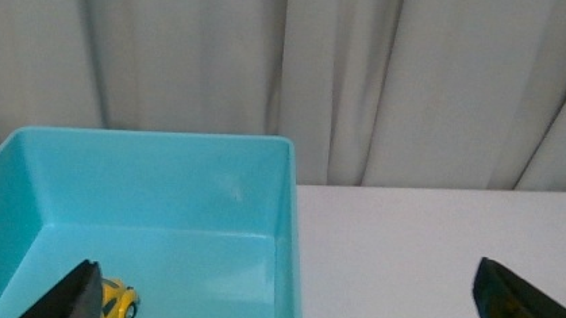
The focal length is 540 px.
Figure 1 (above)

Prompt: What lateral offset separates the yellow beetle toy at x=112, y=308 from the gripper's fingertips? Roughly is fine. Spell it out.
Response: Nine centimetres to the left.

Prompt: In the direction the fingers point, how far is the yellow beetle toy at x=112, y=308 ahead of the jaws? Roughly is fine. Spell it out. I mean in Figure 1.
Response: Twenty centimetres.

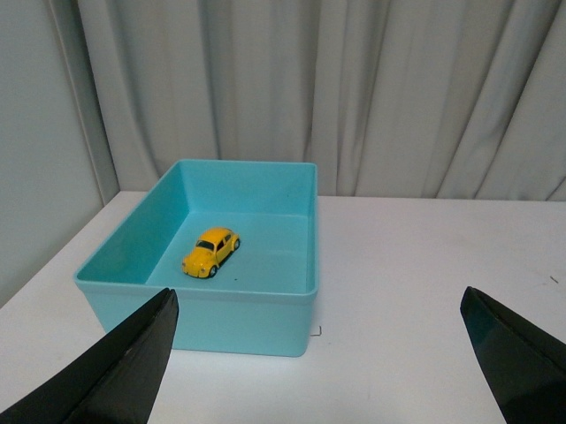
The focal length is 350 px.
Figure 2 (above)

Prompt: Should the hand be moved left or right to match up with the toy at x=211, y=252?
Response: Left.

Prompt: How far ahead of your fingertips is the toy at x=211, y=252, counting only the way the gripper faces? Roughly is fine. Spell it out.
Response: Thirty-one centimetres.

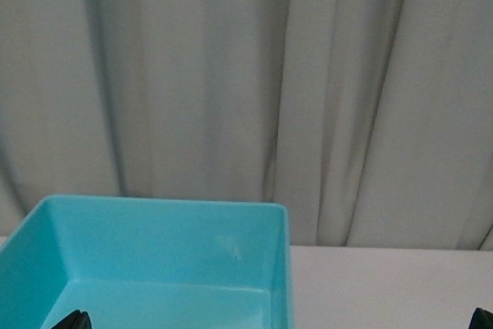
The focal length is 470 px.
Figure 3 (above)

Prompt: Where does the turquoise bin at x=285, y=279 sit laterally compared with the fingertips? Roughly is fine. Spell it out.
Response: Three centimetres to the right.

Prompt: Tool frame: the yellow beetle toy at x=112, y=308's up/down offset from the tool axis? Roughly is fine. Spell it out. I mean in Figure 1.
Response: Twenty-two centimetres down.

